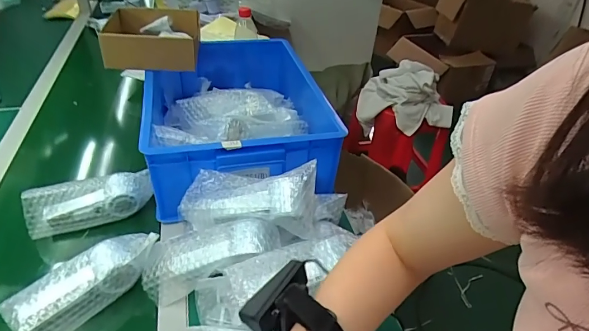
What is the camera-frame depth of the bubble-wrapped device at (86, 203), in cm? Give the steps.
Edge pixels: (24, 216), (153, 188)
Real size across the view ≈ 22.9 cm
Size in the image = √((153 - 24)² + (216 - 188)²) = 132 px
Focal length ≈ 390 px
Depth = focal length × real size / size in the image = 390 × 22.9 / 132 = 67.7 cm
